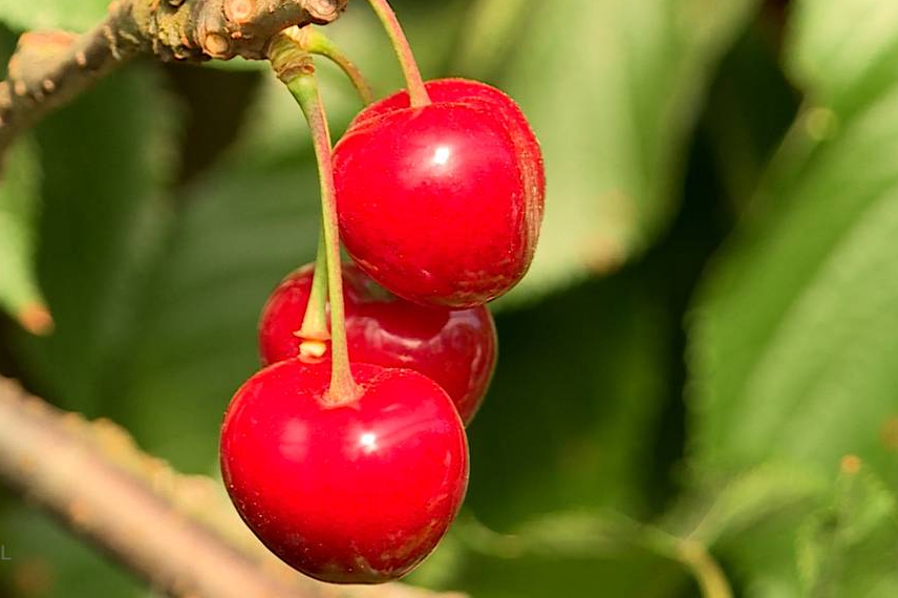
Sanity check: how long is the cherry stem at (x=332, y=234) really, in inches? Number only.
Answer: 1.2
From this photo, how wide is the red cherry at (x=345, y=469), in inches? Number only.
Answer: 0.9
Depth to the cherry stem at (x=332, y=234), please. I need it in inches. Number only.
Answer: 6.9
